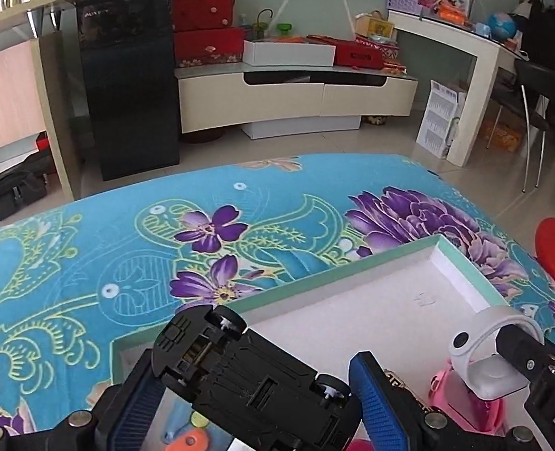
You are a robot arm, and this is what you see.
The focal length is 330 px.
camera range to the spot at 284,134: 151.9 cm
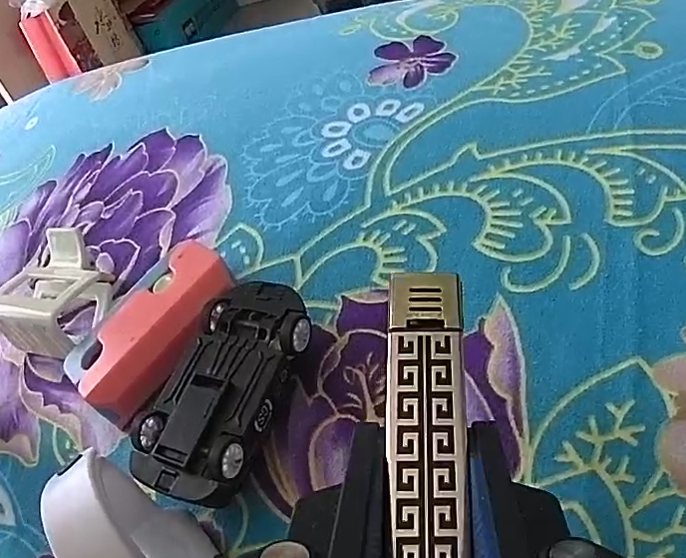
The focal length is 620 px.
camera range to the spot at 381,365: 18.5 cm
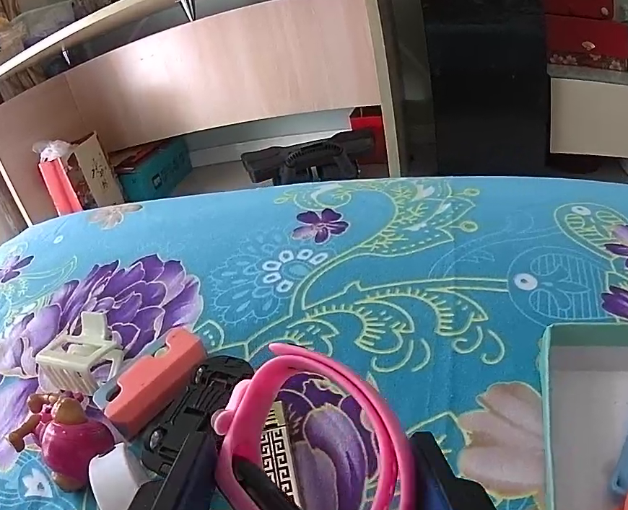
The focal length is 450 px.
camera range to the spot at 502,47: 99.0 cm
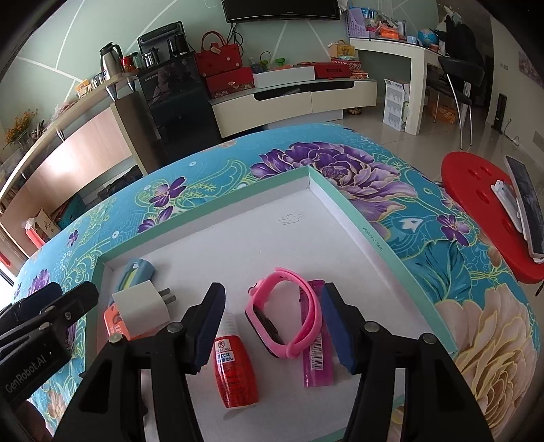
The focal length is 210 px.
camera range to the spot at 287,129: 36.4 cm
